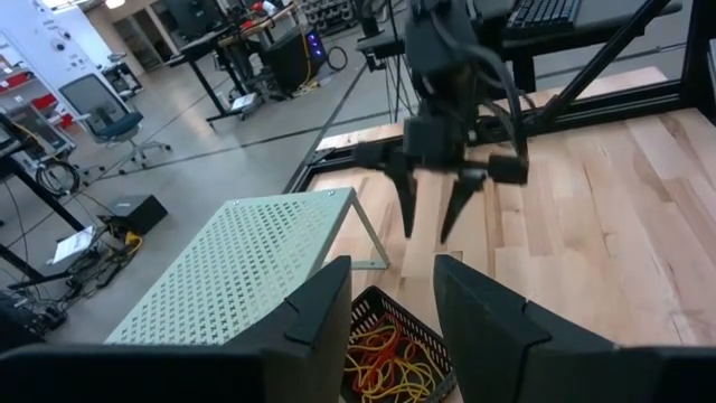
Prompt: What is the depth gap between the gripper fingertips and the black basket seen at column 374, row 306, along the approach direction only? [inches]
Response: 12.0 inches in the pointing direction.

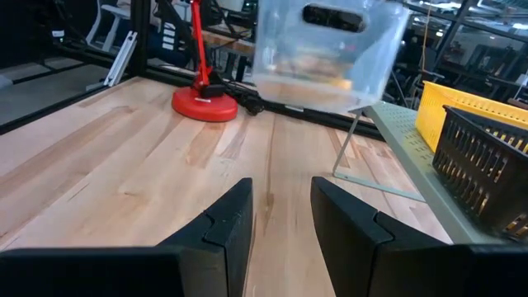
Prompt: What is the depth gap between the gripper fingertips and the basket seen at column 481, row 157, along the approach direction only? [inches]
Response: 2.4 inches in the pointing direction.

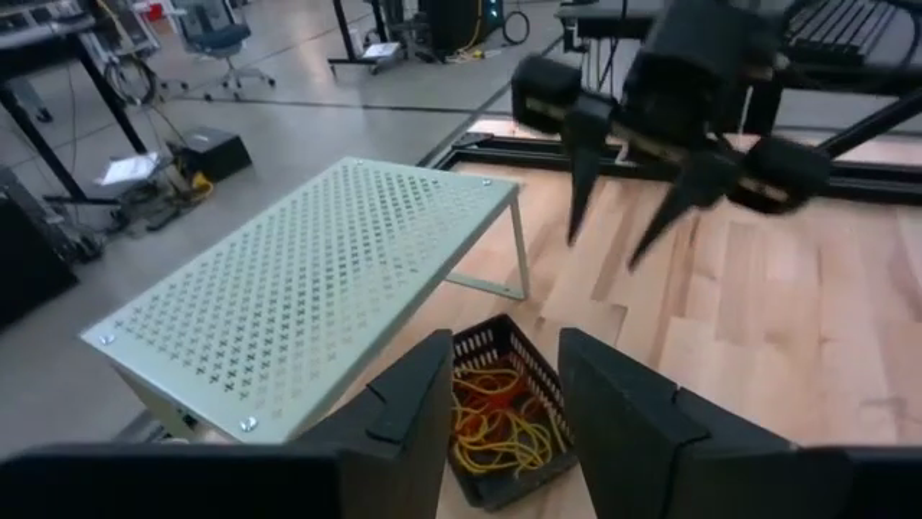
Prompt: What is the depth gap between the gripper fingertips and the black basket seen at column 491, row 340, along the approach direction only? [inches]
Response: 12.7 inches in the pointing direction.

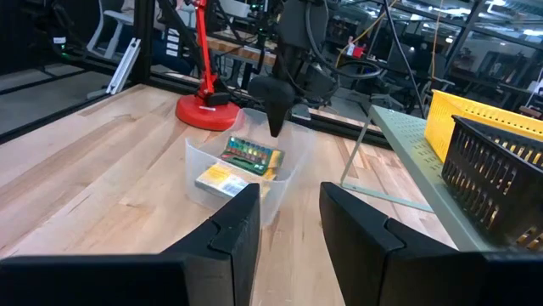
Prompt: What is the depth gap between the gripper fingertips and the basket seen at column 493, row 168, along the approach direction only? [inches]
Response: 2.4 inches in the pointing direction.

